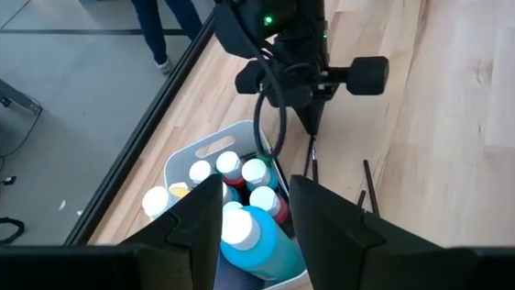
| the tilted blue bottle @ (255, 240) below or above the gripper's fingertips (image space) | Below. |
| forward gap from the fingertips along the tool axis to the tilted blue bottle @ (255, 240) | 9 cm. |
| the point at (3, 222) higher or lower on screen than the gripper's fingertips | Lower. |
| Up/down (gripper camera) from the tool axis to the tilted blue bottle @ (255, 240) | Down. |
